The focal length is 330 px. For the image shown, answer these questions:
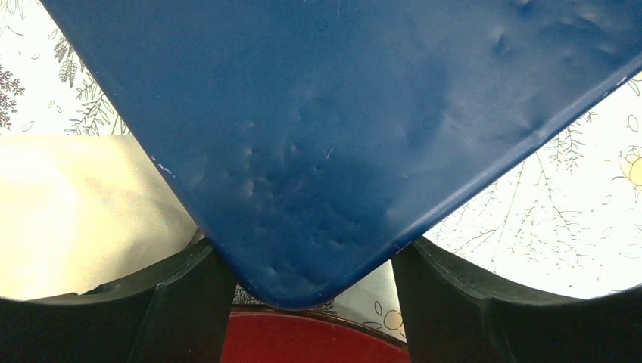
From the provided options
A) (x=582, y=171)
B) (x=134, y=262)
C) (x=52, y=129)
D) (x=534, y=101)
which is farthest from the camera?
(x=52, y=129)

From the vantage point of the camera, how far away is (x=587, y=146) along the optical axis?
0.155 metres

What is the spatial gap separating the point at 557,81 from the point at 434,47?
0.037 metres

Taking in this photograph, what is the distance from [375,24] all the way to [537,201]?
0.117 metres

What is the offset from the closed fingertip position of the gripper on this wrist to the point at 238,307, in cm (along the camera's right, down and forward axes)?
(-3.8, 4.0, 0.6)

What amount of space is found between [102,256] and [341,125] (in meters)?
0.107

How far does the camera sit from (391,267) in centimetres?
15.7

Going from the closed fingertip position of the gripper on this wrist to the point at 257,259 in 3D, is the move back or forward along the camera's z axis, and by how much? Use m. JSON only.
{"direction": "back", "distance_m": 0.051}

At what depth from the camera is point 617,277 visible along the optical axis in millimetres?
149

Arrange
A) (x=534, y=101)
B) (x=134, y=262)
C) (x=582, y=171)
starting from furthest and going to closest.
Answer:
1. (x=582, y=171)
2. (x=134, y=262)
3. (x=534, y=101)

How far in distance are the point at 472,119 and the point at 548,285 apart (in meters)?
0.106

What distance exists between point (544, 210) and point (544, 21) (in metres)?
0.093

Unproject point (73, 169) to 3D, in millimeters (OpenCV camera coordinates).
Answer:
(-103, -6, 133)

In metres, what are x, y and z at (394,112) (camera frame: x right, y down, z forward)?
(0.022, -0.022, 0.098)

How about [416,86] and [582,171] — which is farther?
[582,171]

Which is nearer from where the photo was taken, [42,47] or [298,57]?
[298,57]

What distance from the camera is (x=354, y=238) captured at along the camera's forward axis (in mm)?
96

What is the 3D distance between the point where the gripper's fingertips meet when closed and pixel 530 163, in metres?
0.107

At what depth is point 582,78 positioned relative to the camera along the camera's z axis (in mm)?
94

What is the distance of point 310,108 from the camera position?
0.100m

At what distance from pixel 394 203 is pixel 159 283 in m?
0.065

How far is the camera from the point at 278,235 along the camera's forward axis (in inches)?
3.84

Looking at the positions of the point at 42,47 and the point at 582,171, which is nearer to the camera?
the point at 582,171

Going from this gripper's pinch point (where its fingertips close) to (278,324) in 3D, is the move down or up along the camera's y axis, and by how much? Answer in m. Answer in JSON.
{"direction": "down", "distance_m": 0.047}

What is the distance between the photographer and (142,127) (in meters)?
0.102

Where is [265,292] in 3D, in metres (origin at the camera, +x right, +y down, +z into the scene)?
(-0.017, 0.032, 0.097)

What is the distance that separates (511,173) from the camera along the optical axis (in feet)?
0.515
